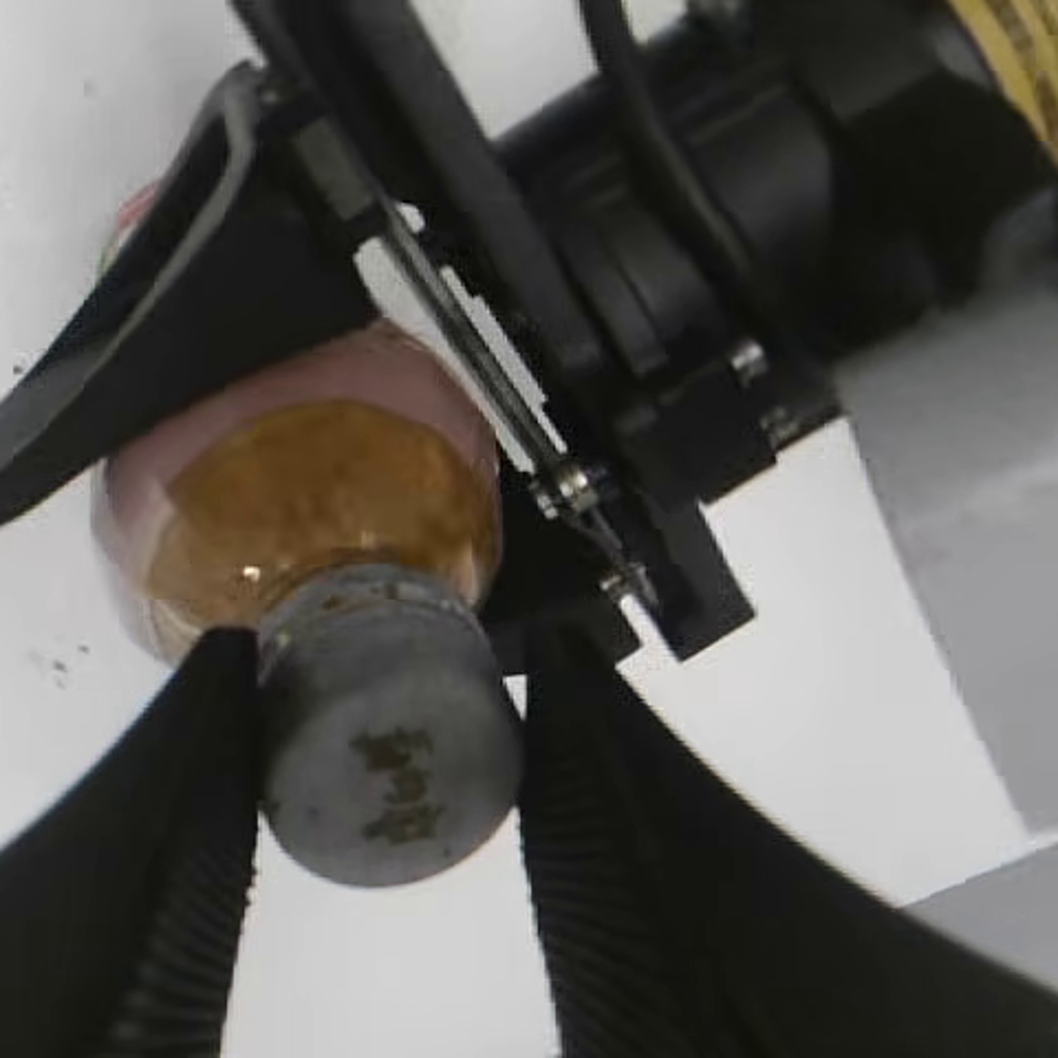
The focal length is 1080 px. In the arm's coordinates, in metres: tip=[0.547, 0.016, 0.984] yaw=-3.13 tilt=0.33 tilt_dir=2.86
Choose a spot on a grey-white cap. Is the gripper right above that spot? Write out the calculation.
Grey-white cap: pixel (384, 757)
Where the gripper would land: (396, 716)
Offset right in the picture ≈ -0.005 m
Offset up in the picture ≈ 0.006 m, after correcting for the viewing angle (in raw pixels, the point is below the landing spot)
Picture right, in the arm's axes = (cos(yaw), sin(yaw)) = (cos(-3.13), sin(-3.13)) = (-1.000, -0.012)
Picture up, in the arm's axes = (-sin(yaw), cos(yaw)) = (0.012, -1.000)
Move = offset right * picture right + offset up * picture up = -0.005 * (-1.000, -0.012) + 0.006 * (0.012, -1.000) = (0.005, -0.006) m
Target = tip + move = (0.547, 0.016) + (0.005, -0.006) = (0.552, 0.010) m
Distance to move = sqrt(0.005^2 + (-0.006)^2) = 0.008 m
Lined up (within 0.02 m)? 0.008 < 0.02, so yes
